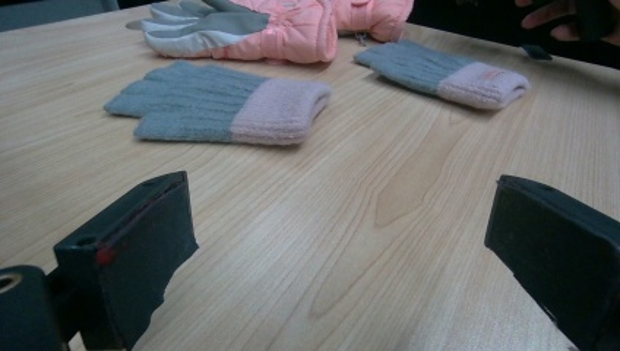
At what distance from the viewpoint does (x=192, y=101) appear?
234 mm

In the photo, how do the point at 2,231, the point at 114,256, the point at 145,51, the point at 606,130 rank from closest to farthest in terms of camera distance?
the point at 114,256 < the point at 2,231 < the point at 606,130 < the point at 145,51

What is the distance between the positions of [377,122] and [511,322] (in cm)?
15.6

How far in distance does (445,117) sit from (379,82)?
0.242ft

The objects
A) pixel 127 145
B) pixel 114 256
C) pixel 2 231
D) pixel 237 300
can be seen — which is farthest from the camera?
pixel 127 145

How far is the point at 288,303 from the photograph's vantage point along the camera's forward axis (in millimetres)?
131

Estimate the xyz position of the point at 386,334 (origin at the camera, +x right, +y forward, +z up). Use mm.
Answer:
(30, 124, -62)

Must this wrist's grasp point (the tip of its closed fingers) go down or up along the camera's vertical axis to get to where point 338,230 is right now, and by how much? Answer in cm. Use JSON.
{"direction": "down", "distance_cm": 2.0}

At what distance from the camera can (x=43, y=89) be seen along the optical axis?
0.261 metres

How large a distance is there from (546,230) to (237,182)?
15.0cm

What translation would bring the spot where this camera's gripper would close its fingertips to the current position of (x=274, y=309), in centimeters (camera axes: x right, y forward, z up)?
(-2.4, 1.5, -4.7)

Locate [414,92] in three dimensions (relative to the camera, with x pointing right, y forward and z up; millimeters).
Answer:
(94, 285, 75)

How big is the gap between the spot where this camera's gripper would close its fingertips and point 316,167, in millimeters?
87

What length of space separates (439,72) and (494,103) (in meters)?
0.058

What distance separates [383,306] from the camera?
0.132 m

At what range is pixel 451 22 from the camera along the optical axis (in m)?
0.464

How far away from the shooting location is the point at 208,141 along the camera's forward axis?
0.214 m

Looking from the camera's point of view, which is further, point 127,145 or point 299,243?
point 127,145

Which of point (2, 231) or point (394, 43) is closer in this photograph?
point (2, 231)

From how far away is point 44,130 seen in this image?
21.6cm

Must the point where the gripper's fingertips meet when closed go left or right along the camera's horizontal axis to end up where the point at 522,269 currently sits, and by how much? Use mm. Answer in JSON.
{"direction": "right", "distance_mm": 43}

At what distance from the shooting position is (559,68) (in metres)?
0.348

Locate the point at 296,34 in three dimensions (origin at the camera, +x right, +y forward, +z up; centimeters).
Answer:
(-1.3, 29.2, 13.1)

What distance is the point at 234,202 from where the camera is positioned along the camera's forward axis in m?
0.173

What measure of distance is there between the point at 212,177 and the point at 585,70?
16.13 inches

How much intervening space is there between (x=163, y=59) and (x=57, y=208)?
0.207m

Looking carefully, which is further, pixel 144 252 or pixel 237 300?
pixel 237 300
